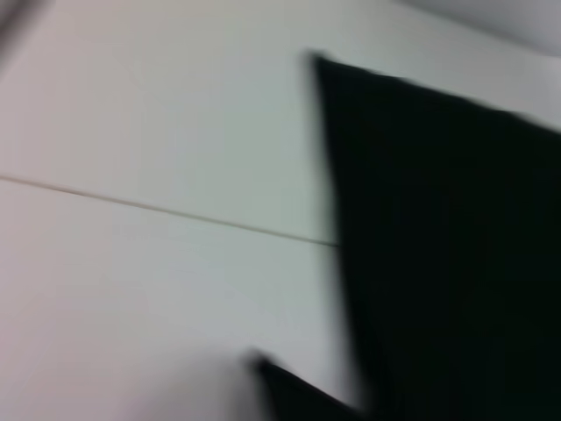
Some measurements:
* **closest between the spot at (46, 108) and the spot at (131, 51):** The spot at (46, 108).
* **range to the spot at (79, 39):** 45.3 centimetres.
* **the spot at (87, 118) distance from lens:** 39.0 centimetres.
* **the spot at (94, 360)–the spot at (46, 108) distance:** 20.2 centimetres.
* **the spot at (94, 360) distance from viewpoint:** 26.4 centimetres.
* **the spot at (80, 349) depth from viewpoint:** 26.5 centimetres.
